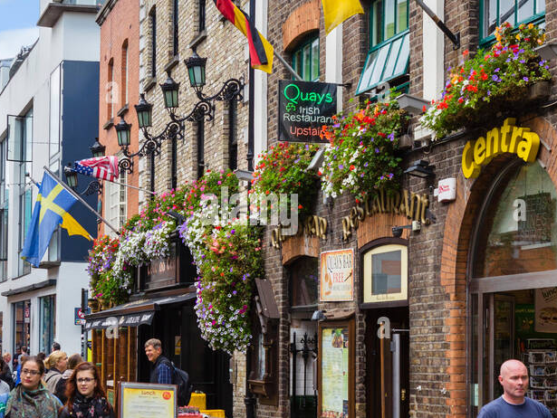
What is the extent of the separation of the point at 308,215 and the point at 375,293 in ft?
7.96

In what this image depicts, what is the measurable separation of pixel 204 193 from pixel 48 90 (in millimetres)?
22938

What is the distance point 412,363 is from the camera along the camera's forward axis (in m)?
14.2

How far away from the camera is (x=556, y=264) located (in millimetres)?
11593

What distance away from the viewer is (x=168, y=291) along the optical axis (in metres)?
24.5

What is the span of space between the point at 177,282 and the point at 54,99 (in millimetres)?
20010

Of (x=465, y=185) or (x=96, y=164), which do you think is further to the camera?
(x=96, y=164)

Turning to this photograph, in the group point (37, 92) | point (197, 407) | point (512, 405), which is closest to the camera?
point (512, 405)

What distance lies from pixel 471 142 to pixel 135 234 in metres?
14.6

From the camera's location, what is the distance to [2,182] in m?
52.9

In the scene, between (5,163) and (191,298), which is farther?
(5,163)

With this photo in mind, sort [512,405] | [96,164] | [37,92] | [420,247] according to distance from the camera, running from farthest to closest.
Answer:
1. [37,92]
2. [96,164]
3. [420,247]
4. [512,405]

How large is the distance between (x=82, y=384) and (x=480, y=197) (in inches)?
189

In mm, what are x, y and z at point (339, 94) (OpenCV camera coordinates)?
(807, -1525, 16620)

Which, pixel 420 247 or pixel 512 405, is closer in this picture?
pixel 512 405

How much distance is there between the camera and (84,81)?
4135 cm

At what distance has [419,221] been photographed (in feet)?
46.0

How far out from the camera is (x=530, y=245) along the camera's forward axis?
1207 cm

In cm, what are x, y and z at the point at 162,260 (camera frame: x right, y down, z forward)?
(-234, 103, 2496)

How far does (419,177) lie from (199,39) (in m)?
10.5

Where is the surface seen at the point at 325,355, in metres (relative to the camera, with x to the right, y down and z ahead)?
(0.63, 1.97, 16.66)

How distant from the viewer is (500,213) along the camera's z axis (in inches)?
498

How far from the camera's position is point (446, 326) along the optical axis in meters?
13.3
